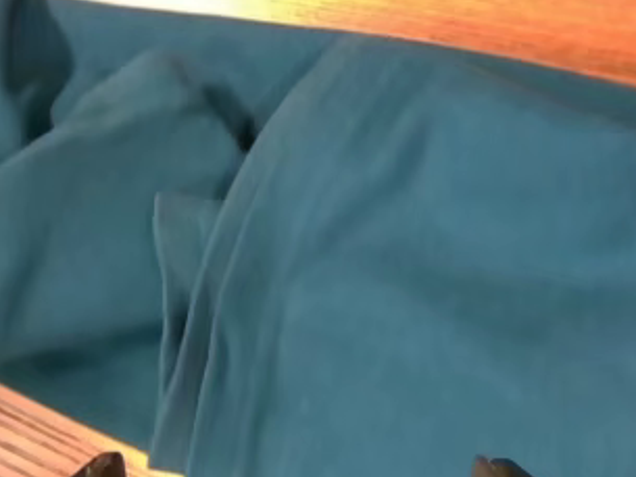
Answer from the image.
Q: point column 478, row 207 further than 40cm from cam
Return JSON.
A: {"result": false}
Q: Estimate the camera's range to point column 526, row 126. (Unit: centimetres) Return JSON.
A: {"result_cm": 22.3}
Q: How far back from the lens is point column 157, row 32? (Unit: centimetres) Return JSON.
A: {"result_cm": 30.8}
